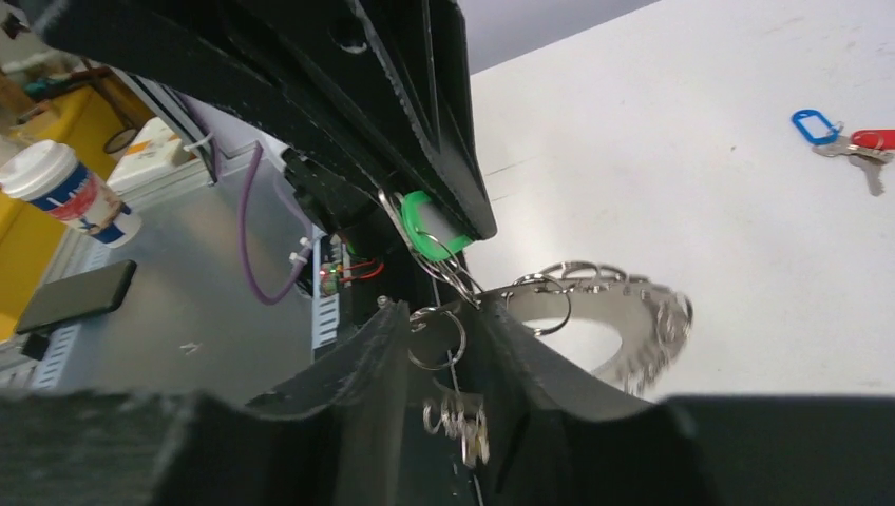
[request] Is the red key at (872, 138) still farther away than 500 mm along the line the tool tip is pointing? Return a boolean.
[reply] false
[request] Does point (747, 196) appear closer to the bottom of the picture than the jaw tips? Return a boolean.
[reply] False.
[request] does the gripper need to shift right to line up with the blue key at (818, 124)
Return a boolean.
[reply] true
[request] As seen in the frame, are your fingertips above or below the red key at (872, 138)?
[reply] Below.
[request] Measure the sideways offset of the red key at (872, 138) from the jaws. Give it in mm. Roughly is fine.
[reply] 357 mm to the right.
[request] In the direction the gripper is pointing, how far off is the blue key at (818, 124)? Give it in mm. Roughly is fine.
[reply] 269 mm forward.
